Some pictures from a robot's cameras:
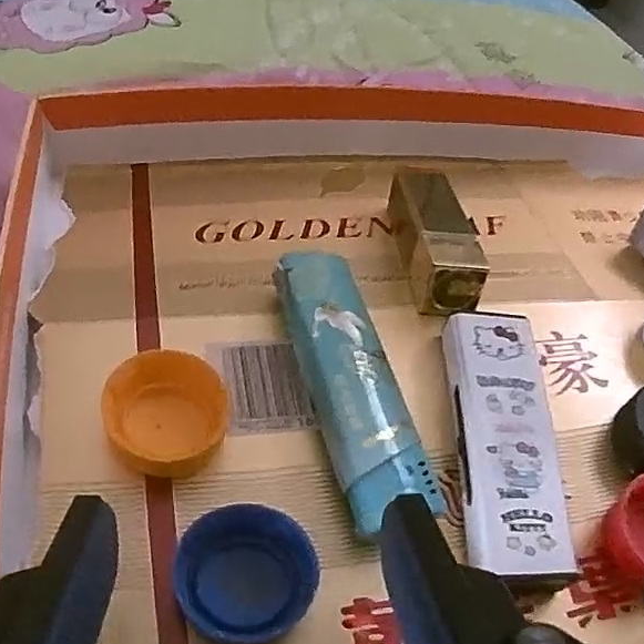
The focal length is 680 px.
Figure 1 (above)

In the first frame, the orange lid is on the left.
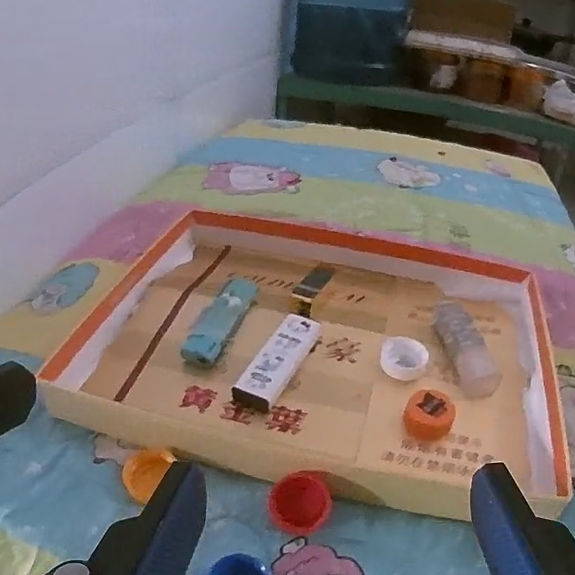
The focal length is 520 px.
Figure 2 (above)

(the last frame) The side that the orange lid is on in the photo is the right.
